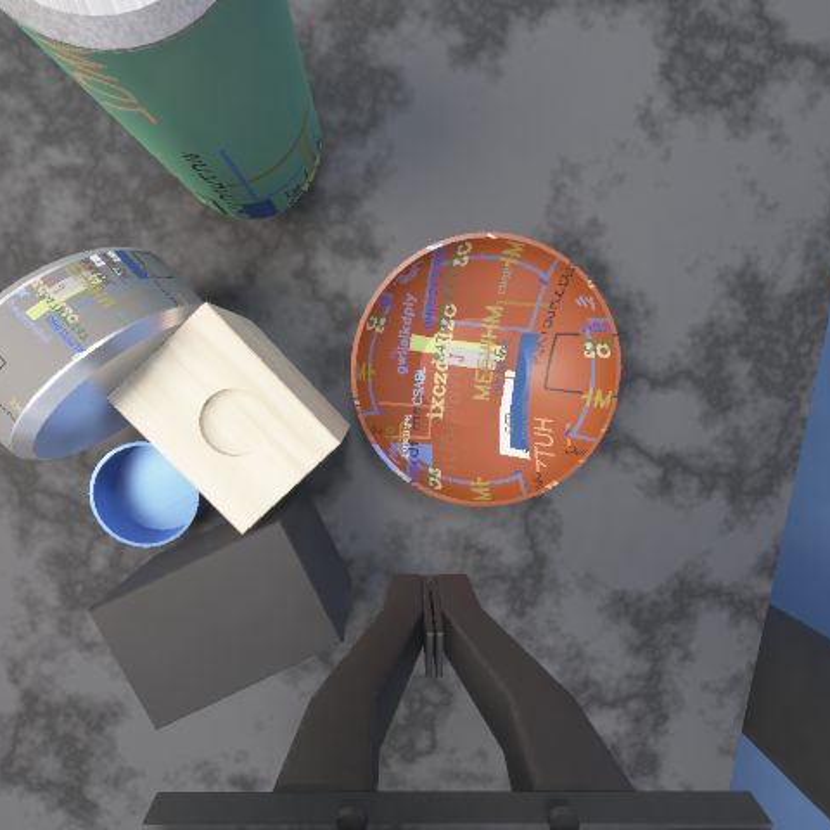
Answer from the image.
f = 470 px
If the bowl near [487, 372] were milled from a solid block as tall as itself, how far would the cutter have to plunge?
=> 1.2 in
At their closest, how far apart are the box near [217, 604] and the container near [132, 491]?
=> 0.2 in
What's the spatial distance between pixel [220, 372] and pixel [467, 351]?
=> 4.5 in
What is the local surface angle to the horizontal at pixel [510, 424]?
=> 34 degrees
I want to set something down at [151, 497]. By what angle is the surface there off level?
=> 0 degrees
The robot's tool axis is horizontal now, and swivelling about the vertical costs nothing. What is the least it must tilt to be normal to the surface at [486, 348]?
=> 90 degrees
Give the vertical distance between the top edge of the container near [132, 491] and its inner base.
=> 0.7 in
